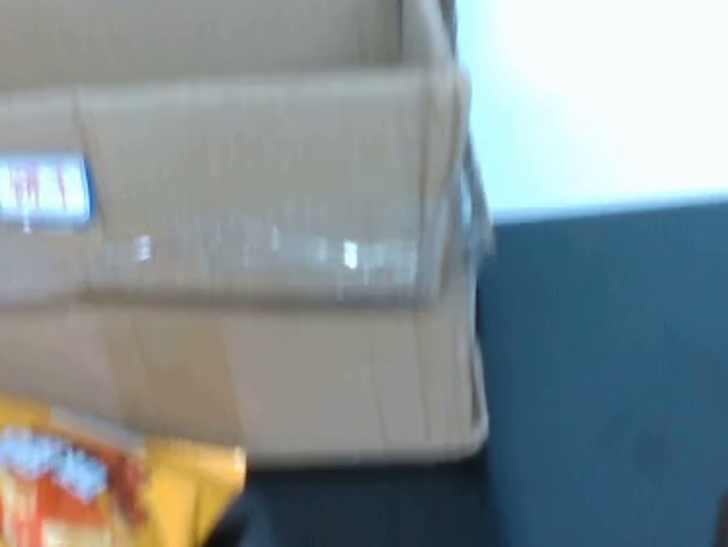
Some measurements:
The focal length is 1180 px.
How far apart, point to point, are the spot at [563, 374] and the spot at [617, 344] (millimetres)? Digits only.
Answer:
33
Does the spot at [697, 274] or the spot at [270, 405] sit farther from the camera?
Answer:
spot at [697, 274]
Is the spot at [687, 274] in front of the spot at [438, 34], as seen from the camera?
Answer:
no
